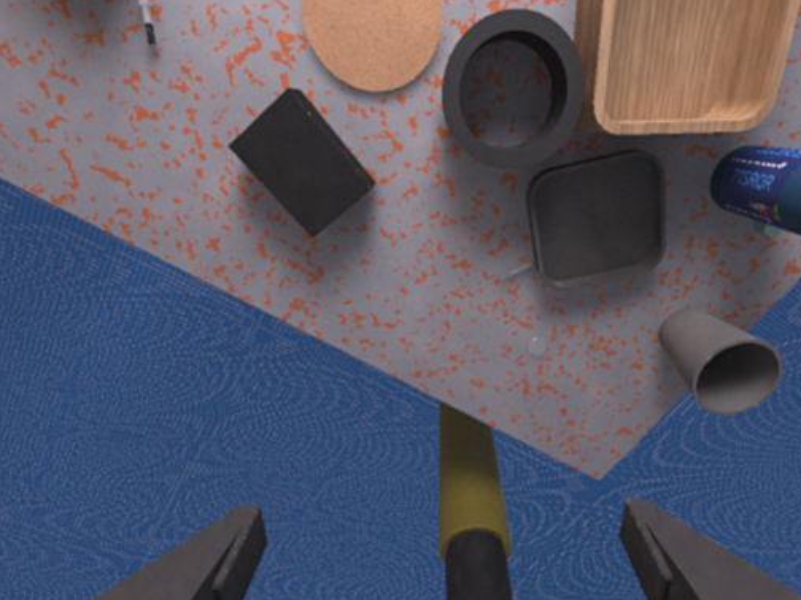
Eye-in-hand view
To line the gripper up with the coin @ (536, 346), it needs to move 9.2 centimeters right.
For a straight-on approach to the box @ (302, 161), shift the end effector 10.6 centimeters left and 5.9 centimeters up.
To aim the arm at the tray @ (598, 219), jog it 13.7 centimeters right and 0.8 centimeters up.
In gripper coordinates, the offset from the fingertips to the roll of tape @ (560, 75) is 8.5 centimeters right, 11.7 centimeters up and 29.3 centimeters forward.
The driver bit is located 33.5 centimeters from the end effector's fingertips.
Depth-wise, along the approach, the bin @ (685, 34) lies in front of the fingers by 32.1 centimeters.
The camera's distance to the tray @ (598, 219) comes out to 39.8 centimeters.
The side of the gripper that the bin @ (685, 34) is on is the right.
